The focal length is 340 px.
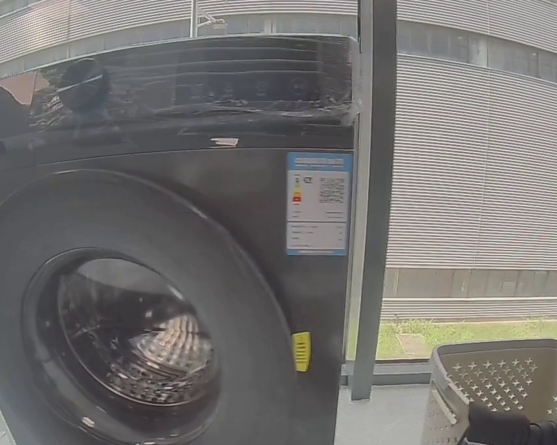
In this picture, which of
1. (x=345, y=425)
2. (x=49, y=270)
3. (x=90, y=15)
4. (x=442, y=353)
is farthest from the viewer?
(x=90, y=15)

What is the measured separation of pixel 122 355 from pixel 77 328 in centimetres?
8.4

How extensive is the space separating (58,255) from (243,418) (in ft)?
0.968

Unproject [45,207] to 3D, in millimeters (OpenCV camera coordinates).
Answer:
(-259, -24, 334)

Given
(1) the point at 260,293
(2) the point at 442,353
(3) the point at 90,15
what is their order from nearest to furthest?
(1) the point at 260,293 → (2) the point at 442,353 → (3) the point at 90,15

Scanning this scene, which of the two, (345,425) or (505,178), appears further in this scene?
(505,178)

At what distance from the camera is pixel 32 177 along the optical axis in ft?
1.173

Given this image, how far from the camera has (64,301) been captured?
42.9 centimetres

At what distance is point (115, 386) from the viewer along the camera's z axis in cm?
48.0

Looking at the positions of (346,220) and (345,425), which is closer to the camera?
(346,220)

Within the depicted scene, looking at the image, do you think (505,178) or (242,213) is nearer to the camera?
(242,213)

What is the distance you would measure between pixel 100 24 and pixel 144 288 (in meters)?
0.992

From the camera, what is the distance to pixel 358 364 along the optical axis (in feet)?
3.037

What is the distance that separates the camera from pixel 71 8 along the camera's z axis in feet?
3.130

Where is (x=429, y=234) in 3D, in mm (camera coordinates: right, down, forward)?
(479, 29, 1013)

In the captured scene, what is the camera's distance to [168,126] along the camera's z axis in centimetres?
33.9

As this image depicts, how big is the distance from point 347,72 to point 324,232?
6.61 inches

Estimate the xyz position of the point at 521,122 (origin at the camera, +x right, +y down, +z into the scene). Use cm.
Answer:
(77.7, -35.7, 93.4)

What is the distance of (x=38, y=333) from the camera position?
15.72 inches

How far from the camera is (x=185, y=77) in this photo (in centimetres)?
33.5

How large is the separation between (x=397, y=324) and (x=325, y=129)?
0.924 metres

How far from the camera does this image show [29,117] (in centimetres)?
34.4

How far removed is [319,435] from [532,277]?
1.076 m
